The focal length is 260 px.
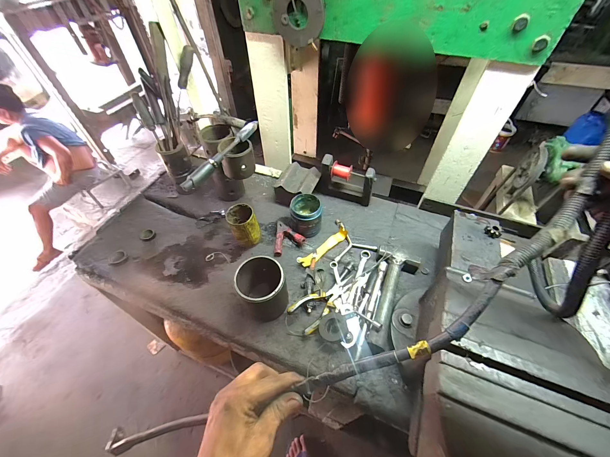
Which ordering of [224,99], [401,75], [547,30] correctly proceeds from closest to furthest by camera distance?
[547,30]
[401,75]
[224,99]

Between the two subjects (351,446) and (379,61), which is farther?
(379,61)

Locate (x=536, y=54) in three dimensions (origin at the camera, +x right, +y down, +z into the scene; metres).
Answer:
(0.526, -0.396, 0.584)

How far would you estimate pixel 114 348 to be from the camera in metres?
1.359

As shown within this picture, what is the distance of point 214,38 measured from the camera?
1.849 m

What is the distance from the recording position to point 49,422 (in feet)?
3.872

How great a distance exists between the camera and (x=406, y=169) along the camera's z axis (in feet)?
5.316

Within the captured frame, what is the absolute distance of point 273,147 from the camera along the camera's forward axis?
1.072 meters

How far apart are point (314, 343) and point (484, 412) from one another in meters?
0.359

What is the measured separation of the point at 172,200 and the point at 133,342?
979 millimetres

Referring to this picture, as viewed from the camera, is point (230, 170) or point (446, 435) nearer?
point (446, 435)

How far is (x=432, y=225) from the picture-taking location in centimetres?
81.0

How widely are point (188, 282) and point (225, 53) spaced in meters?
1.921

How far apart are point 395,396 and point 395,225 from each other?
47.0cm

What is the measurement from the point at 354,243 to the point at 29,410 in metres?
1.693

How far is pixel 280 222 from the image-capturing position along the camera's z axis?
0.801 m

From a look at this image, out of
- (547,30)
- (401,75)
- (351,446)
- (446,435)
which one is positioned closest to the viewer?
(446,435)

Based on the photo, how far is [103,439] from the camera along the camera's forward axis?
1.147 metres

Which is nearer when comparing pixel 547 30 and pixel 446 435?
pixel 446 435

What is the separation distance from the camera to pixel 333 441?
1.155 meters

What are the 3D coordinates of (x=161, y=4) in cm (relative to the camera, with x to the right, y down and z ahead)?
(-34.9, -54.6, 62.7)

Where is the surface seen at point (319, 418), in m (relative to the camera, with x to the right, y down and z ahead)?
(0.060, 0.802, 1.083)

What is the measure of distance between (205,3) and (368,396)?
7.606ft
